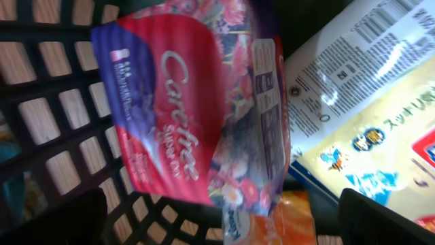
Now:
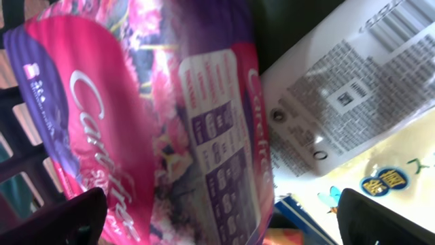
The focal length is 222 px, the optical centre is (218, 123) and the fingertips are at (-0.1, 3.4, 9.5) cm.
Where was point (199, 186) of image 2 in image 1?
[257, 121]
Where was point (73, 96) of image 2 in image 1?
[162, 69]
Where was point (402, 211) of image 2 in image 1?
[381, 161]
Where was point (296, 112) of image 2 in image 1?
[307, 87]
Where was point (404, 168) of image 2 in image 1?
[381, 127]
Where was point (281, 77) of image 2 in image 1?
[298, 62]
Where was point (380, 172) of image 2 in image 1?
[365, 132]
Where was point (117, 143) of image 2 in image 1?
[195, 99]
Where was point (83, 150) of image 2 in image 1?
[163, 108]
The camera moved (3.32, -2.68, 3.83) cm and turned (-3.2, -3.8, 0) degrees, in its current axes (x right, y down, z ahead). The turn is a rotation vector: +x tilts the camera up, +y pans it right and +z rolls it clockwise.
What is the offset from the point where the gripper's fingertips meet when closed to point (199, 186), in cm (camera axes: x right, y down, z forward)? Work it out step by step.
In image 1: (257, 121)
Lens distortion: small
Without the rotation = (257, 121) rotated by (3.2, 3.8, 0) degrees = (272, 108)
Shift in y = 108 − 186 = -78 px
Pixels from centre = 108 − 123 = -15 px
Depth = (focal length × move down − pixels from centre × move ahead) / shift = (222 × (-2.68) − (-15) × 3.83) / (-78) = (-594.96 − (-57.45)) / (-78) = -537.51 / (-78) = 6.9 cm
Right of the camera = (x − centre x) × depth / focal length = (199 − 218) × 6.9 / 222 = -0.6 cm
Down from the camera = (y − centre y) × depth / focal length = (186 − 123) × 6.9 / 222 = 2.0 cm
Offset = (right, down, depth) − fingertips = (-0.6, 2.0, 6.9) − (-0.1, 3.4, 9.5) = (-0.5, -1.4, -2.6) cm
Between the fingers? no
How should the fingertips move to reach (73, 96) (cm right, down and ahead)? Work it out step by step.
In image 1: (162, 69)
Lens distortion: small
Without the rotation = (162, 69) rotated by (3.2, 3.8, 0) degrees = (177, 57)
Shift in x = 177 − 73 = 104 px
Pixels from centre = 177 − 218 = -41 px
Depth = (focal length × move right − pixels from centre × move ahead) / shift = (222 × 3.32 − (-41) × 3.83) / 104 = (737.04 − (-157.03)) / 104 = 894.07 / 104 = 8.6 cm
Right of the camera = (x − centre x) × depth / focal length = (73 − 218) × 8.6 / 222 = -5.6 cm
Down from the camera = (y − centre y) × depth / focal length = (96 − 123) × 8.6 / 222 = -1.0 cm
Offset = (right, down, depth) − fingertips = (-5.6, -1.0, 8.6) − (-0.1, 3.4, 9.5) = (-5.5, -4.4, -0.9) cm
Between the fingers? no
